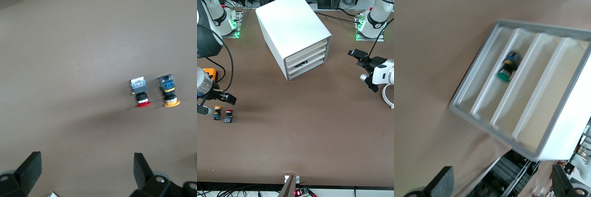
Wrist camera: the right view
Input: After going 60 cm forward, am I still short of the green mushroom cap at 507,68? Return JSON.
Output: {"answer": false}
